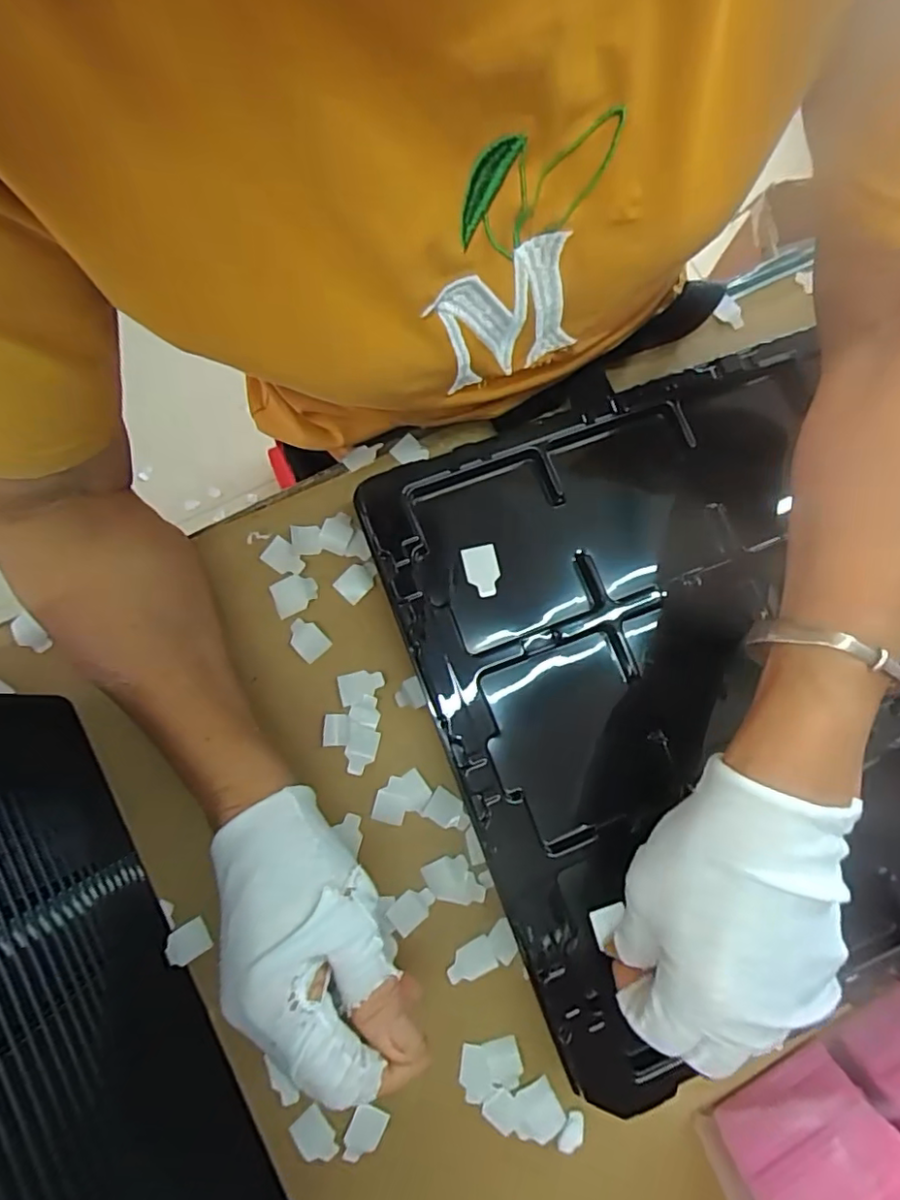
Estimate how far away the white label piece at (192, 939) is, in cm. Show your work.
Endpoints: (166, 957), (209, 931)
Physical size ≈ 2.6 cm
Apparent size = sqrt((209 - 166)^2 + (957 - 931)^2) = 50 px
Focal length ≈ 600 px
Distance from the camera = focal length * physical size / apparent size = 600 * 2.6 / 50 = 31.2 cm
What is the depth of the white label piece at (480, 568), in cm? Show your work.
Endpoints: (476, 546), (487, 598)
Physical size ≈ 2.9 cm
Apparent size = sqrt((487 - 476)^2 + (598 - 546)^2) = 53 px
Distance from the camera = focal length * physical size / apparent size = 600 * 2.9 / 53 = 32.8 cm
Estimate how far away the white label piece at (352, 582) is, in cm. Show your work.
Endpoints: (339, 595), (371, 564)
Physical size ≈ 2.6 cm
Apparent size = sqrt((371 - 339)^2 + (595 - 564)^2) = 45 px
Distance from the camera = focal length * physical size / apparent size = 600 * 2.6 / 45 = 34.7 cm
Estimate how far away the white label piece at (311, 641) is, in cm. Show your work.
Endpoints: (292, 622), (323, 655)
Physical size ≈ 2.6 cm
Apparent size = sqrt((323 - 292)^2 + (655 - 622)^2) = 45 px
Distance from the camera = focal length * physical size / apparent size = 600 * 2.6 / 45 = 34.7 cm
